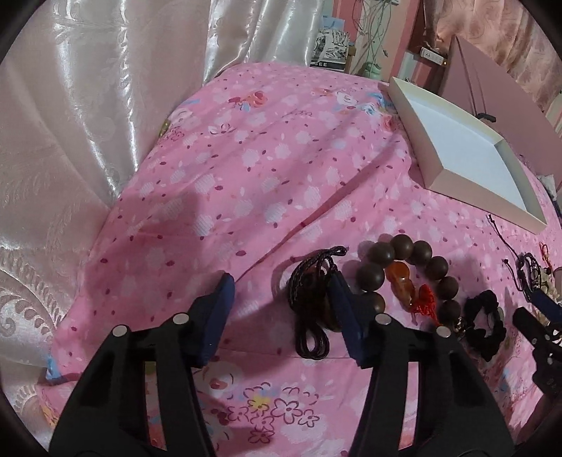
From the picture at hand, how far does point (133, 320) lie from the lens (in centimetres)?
10.7

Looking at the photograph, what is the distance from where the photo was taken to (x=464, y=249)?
15.7 cm

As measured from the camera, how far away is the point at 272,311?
12.1 centimetres

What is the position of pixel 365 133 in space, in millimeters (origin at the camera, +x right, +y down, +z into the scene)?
(91, -97, 206)

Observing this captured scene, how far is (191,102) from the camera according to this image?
23.2 centimetres

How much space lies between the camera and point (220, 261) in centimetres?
13.1

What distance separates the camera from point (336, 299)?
0.332 feet

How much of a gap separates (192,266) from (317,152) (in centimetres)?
13.9

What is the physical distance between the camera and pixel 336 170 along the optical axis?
6.81 inches

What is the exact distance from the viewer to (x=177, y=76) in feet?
0.64

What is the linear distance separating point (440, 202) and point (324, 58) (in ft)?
2.44

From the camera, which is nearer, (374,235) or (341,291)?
(341,291)

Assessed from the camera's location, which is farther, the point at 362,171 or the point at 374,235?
the point at 362,171

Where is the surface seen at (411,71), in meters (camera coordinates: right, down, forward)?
(0.773, -0.902, 0.868)

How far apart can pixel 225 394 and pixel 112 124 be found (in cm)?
24.2

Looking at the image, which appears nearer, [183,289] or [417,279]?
[183,289]

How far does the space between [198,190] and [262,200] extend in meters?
0.05

